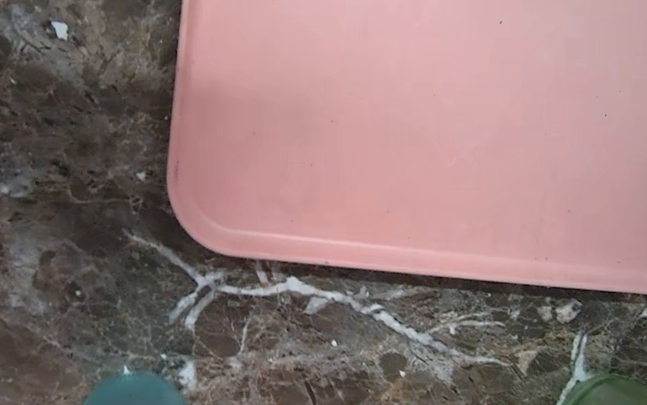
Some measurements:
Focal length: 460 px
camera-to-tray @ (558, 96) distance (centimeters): 26.5
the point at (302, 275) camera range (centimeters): 24.4
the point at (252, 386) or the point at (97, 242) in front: point at (97, 242)
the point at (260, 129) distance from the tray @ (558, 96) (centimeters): 16.1
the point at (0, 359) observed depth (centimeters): 20.5
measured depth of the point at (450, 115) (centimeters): 24.8
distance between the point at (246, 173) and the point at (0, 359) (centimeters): 14.6
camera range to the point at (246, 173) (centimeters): 22.1
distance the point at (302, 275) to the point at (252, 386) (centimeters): 6.3
